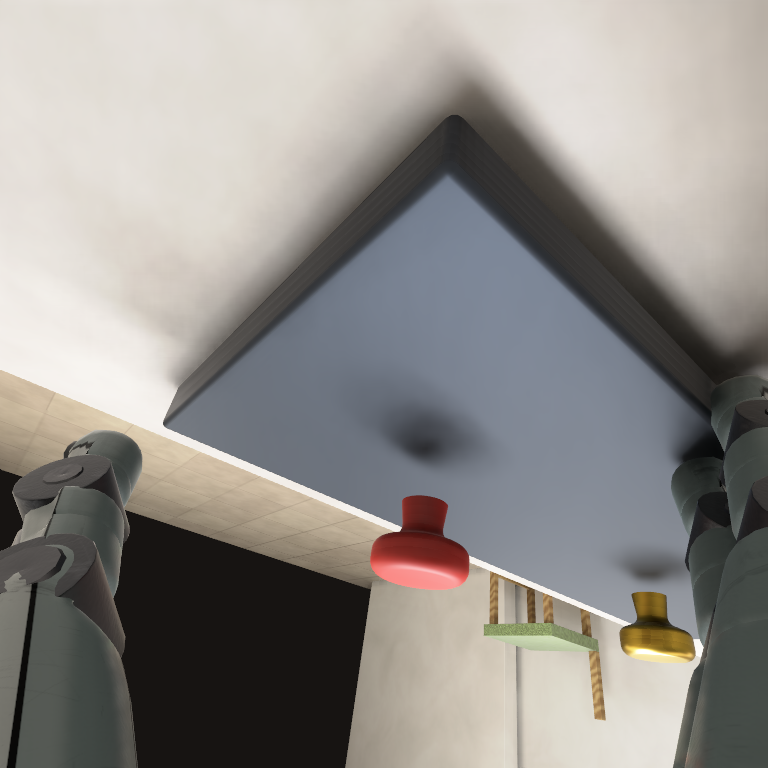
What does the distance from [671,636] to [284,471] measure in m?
0.169

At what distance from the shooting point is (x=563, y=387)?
11.0 centimetres

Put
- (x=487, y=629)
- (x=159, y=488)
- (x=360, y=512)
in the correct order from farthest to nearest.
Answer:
(x=159, y=488) → (x=487, y=629) → (x=360, y=512)

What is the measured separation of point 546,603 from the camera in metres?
2.539

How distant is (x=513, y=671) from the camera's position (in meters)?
3.085

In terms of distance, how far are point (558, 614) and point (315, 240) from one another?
3.526 m

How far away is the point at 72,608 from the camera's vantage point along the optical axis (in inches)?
2.71

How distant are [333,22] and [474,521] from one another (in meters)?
0.166

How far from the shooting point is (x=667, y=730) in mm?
2387

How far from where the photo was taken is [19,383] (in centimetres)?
213.6

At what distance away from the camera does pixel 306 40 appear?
73mm

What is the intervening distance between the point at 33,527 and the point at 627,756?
130.01 inches

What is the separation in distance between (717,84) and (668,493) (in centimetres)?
11.5

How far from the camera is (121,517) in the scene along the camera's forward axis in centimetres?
10.2

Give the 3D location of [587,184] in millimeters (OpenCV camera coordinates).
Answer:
(36, -35, 85)

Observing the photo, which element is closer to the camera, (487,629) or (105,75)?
(105,75)

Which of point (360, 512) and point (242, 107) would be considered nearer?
point (242, 107)

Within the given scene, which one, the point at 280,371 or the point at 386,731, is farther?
the point at 386,731

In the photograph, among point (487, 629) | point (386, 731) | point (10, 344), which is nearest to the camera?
point (10, 344)

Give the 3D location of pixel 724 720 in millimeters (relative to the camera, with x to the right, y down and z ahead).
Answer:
(30, 30, 42)

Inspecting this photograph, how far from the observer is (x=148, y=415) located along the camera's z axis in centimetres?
18.6

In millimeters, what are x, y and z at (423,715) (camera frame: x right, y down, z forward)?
(275, 2307, 3343)

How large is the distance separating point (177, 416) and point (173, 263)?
0.054 m
